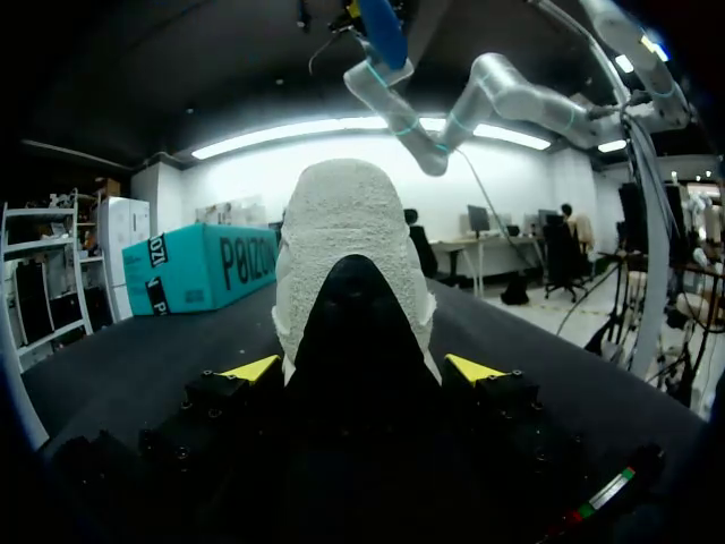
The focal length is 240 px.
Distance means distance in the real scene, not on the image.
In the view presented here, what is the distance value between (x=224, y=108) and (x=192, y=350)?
12.715 feet

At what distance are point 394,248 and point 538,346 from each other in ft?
0.488

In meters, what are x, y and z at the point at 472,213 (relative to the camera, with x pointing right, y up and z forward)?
(1.508, 0.888, 2.976)

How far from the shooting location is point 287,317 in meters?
0.091

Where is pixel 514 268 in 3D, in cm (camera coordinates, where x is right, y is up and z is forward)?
(260.2, 17.3, 353.1)

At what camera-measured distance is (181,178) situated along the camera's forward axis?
2.923m

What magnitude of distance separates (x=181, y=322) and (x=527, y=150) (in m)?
5.144

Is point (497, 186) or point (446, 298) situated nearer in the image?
point (446, 298)

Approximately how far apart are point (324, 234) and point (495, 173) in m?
4.273

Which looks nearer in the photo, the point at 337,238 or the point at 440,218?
the point at 337,238

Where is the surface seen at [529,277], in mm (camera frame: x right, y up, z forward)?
(2804, 17, 3345)

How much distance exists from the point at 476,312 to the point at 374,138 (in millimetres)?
3583

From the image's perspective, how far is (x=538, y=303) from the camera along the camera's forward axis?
225.3 centimetres

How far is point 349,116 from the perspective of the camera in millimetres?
2564

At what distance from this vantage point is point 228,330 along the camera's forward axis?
262 millimetres

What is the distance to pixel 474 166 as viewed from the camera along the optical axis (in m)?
3.269

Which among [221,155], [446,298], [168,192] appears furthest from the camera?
[221,155]

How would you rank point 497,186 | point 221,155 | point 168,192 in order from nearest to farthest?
point 168,192 < point 221,155 < point 497,186

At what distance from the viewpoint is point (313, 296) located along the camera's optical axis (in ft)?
0.281

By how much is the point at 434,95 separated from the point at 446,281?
2.796 metres

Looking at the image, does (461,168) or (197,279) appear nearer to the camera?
(197,279)

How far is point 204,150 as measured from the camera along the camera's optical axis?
2477 mm

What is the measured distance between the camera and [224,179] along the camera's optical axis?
3033 mm
